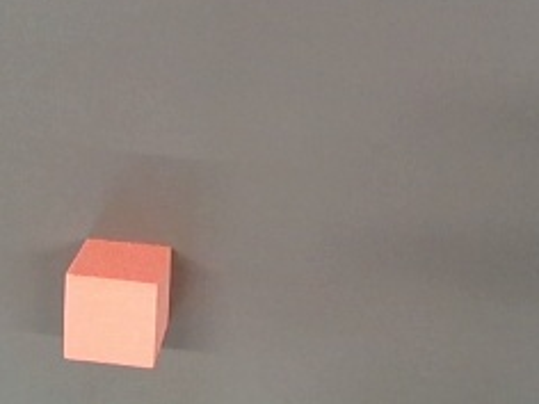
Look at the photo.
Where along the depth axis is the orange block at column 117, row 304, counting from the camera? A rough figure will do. Around 57 cm
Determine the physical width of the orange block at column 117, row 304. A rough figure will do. Around 7 cm
